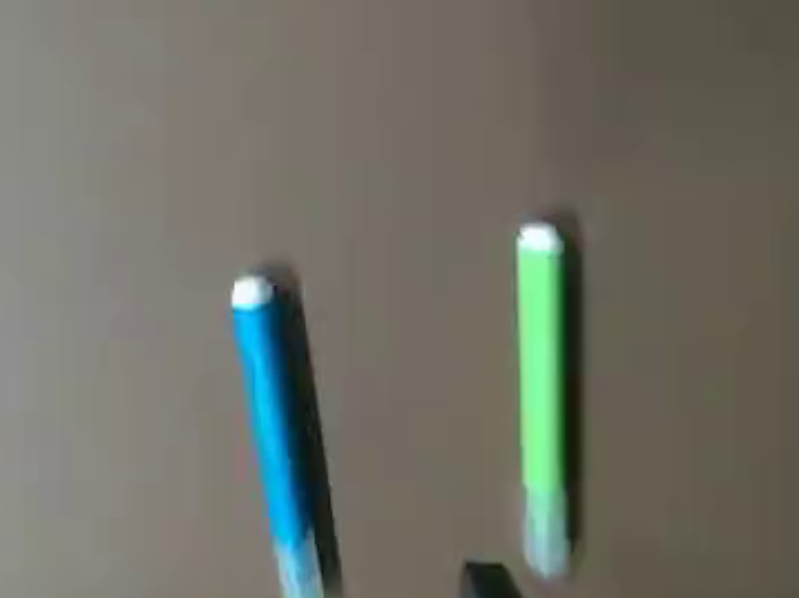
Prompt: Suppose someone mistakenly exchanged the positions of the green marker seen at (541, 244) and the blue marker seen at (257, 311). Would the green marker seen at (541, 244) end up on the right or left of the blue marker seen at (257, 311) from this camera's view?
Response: left

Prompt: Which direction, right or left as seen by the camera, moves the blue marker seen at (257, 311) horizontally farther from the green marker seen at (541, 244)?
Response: left

